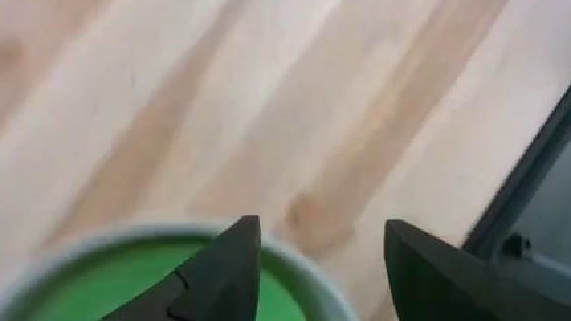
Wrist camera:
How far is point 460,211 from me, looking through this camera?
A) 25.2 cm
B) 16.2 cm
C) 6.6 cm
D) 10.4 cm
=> A) 25.2 cm
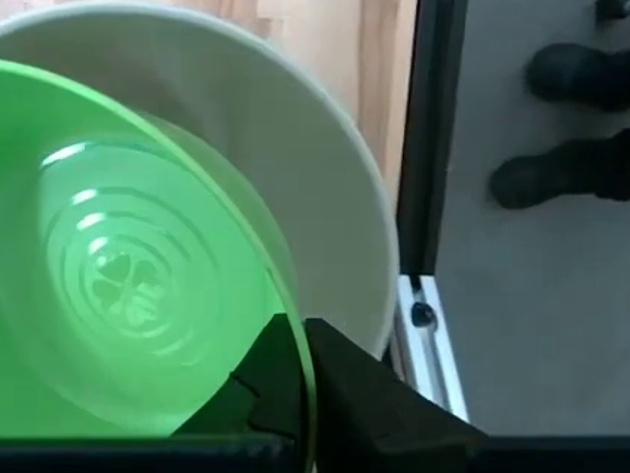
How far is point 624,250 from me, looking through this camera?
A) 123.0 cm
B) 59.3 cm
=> A) 123.0 cm
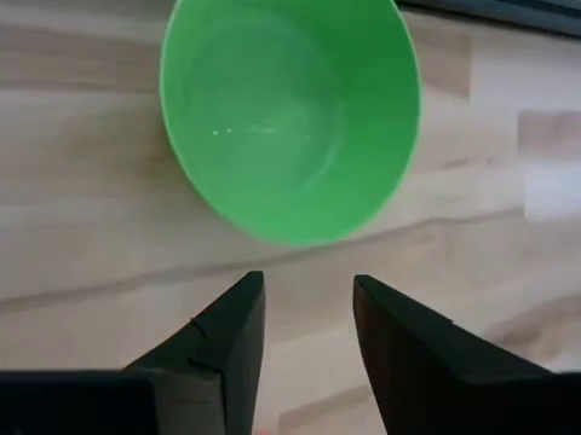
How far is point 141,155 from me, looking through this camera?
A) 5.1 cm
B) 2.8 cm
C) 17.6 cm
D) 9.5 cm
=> C) 17.6 cm
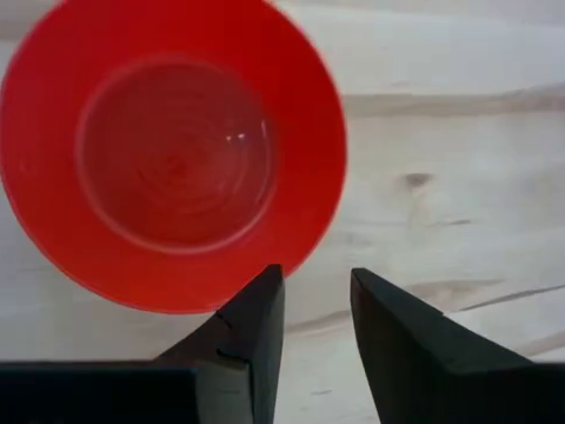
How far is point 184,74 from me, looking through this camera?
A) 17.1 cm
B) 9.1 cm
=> A) 17.1 cm
